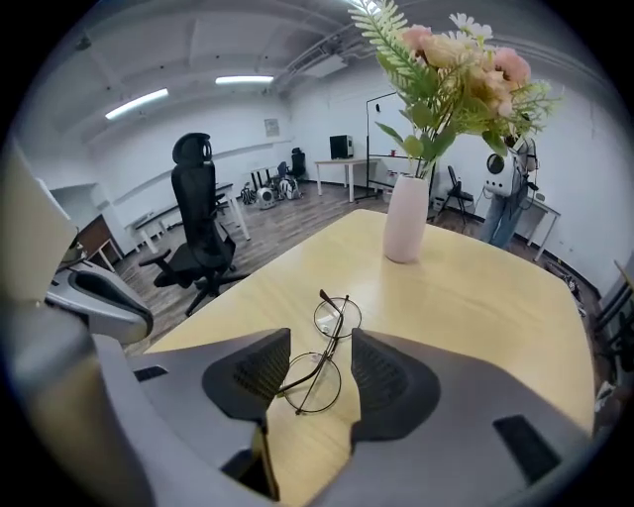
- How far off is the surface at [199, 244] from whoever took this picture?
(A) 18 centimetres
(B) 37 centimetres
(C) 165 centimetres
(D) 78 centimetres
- D
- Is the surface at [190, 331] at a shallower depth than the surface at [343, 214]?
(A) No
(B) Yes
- B
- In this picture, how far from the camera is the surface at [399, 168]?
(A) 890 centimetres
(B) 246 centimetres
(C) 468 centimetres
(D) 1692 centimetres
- B
